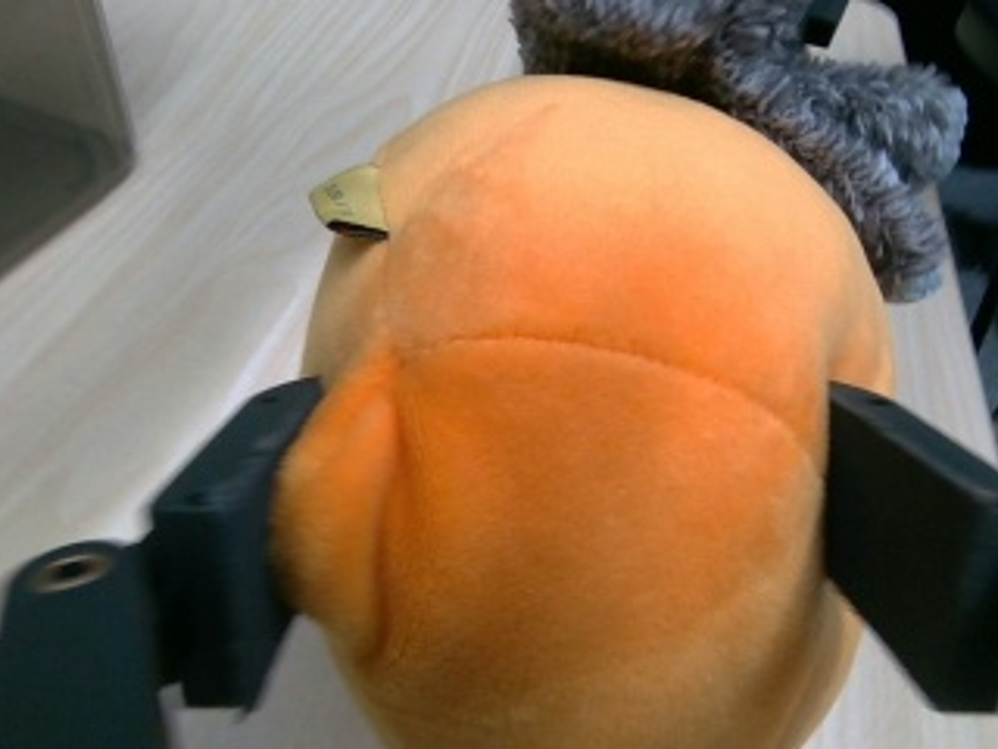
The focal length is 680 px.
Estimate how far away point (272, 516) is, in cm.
7.5
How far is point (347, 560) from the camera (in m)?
0.07
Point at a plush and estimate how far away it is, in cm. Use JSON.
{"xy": [591, 282], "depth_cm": 7.6}
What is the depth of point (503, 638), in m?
0.07
